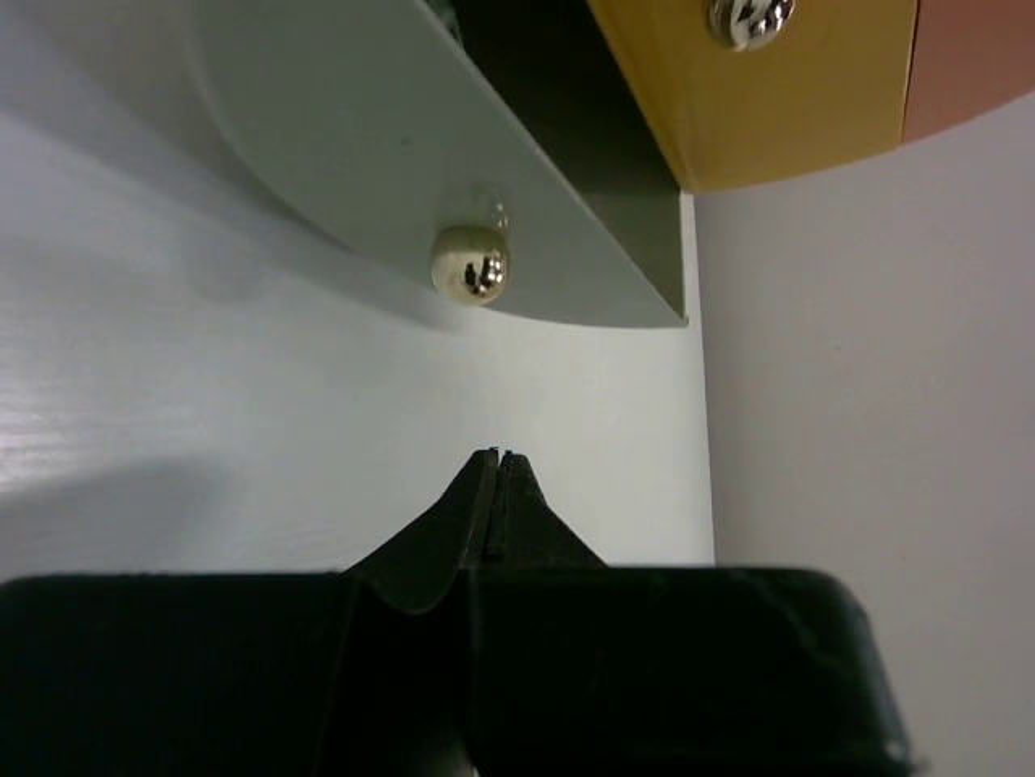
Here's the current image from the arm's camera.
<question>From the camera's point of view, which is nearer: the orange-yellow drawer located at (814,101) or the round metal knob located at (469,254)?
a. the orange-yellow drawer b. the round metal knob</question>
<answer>b.</answer>
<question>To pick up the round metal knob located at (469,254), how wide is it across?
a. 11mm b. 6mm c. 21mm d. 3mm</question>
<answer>c.</answer>
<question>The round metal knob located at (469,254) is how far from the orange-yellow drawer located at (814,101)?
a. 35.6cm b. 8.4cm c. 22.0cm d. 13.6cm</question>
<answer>d.</answer>
